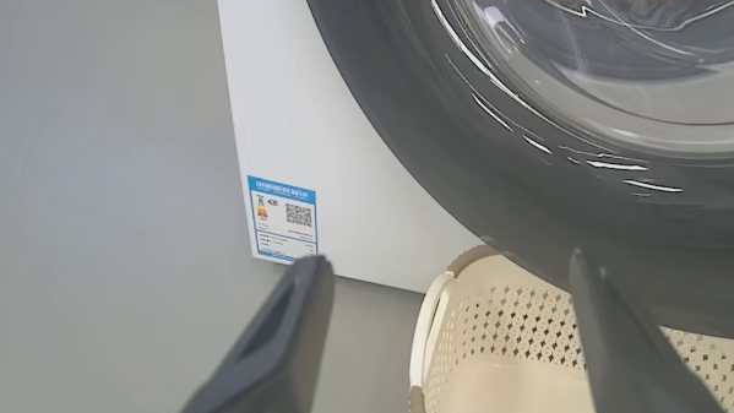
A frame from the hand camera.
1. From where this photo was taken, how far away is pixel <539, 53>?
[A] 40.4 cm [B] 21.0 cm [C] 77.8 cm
A
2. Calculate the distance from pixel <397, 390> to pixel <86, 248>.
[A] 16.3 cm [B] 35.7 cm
B
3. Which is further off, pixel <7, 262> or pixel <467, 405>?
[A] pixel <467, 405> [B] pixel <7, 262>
B
